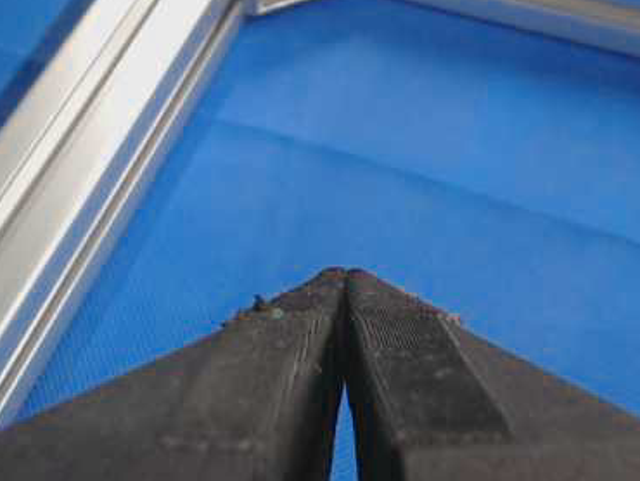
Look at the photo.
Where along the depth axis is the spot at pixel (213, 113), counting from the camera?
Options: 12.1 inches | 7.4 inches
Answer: 12.1 inches
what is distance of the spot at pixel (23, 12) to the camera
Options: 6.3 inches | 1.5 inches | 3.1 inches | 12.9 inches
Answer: 12.9 inches
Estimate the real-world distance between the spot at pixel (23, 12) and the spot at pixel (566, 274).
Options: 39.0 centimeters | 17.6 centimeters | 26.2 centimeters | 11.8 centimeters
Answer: 17.6 centimeters
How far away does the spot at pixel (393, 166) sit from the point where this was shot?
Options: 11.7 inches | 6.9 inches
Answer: 11.7 inches
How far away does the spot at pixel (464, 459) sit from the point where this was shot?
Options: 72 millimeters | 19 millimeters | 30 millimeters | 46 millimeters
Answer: 72 millimeters
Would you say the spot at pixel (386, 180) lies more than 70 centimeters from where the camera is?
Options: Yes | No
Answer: No
